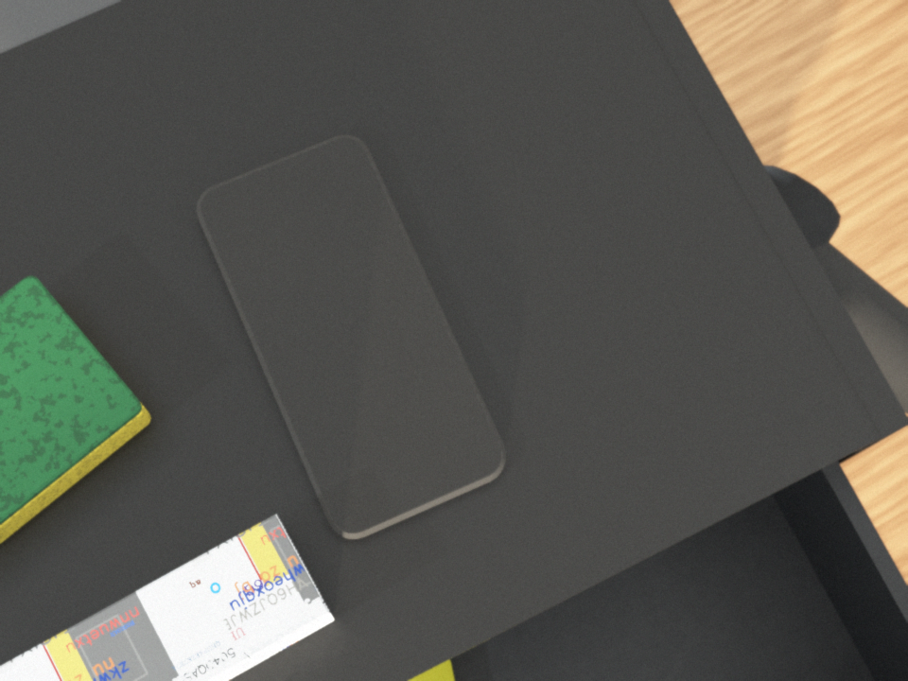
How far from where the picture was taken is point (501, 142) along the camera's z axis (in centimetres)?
67.5

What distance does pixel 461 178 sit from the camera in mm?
671

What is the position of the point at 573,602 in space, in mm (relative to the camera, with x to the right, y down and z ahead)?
(57, 124, 757)

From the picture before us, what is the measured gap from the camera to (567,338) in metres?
0.656

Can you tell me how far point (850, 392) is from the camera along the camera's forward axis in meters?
0.655

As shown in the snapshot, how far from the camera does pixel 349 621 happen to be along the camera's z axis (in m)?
0.627

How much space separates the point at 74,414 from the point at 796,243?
30.3cm

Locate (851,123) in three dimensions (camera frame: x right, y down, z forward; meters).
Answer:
(0.347, -0.189, 1.390)

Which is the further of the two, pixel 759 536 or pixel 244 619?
pixel 759 536

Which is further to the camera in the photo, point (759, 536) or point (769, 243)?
point (759, 536)

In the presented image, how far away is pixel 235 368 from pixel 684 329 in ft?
0.607

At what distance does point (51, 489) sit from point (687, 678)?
31.4 centimetres

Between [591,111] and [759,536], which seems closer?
[591,111]

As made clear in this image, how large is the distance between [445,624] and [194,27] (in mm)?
273

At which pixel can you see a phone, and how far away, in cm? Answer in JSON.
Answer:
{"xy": [350, 337], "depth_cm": 64.5}

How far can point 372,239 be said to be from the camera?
0.655 m

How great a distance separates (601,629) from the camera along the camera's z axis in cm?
75.4

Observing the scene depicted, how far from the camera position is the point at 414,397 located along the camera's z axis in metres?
0.640
